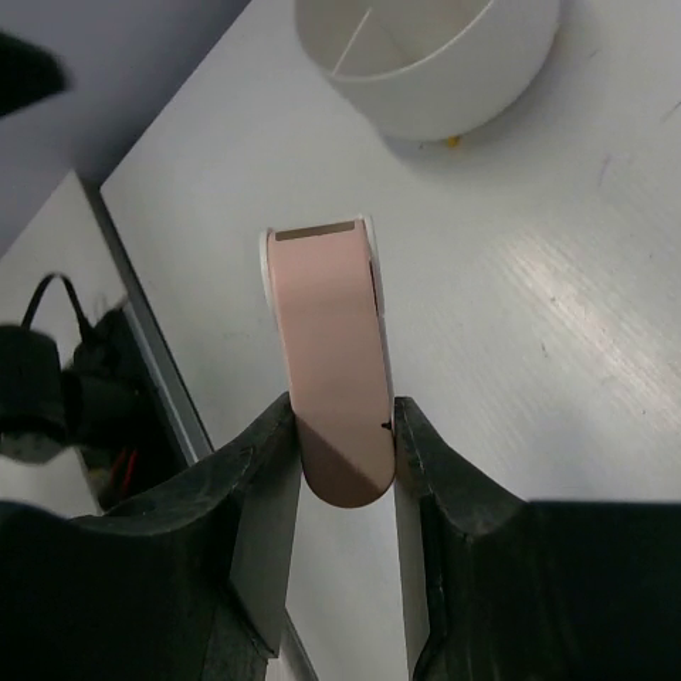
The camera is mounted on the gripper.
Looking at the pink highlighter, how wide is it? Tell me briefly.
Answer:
0.022 m
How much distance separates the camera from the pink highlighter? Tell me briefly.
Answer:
About 0.120 m.
